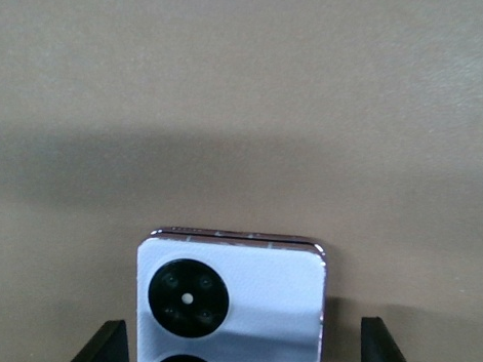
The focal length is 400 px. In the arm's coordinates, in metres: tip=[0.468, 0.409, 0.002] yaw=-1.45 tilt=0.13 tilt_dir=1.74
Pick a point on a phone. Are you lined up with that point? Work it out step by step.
Phone: pixel (233, 339)
Where the gripper would land: (245, 326)
Error right in the picture: about -0.002 m
Error up in the picture: about 0.003 m
Picture right, in the arm's axes = (cos(yaw), sin(yaw)) = (cos(-1.45), sin(-1.45)) = (0.121, -0.993)
Picture up, in the arm's axes = (-sin(yaw), cos(yaw)) = (0.993, 0.121)
Move = error right * picture right + error up * picture up = -0.002 * (0.121, -0.993) + 0.003 * (0.993, 0.121) = (0.003, 0.002) m
Target = tip + move = (0.468, 0.409) + (0.003, 0.002) = (0.471, 0.411) m
Length of the move = sqrt(0.003^2 + 0.002^2) = 0.004 m
Lined up (within 0.02 m)? 0.004 < 0.02, so yes
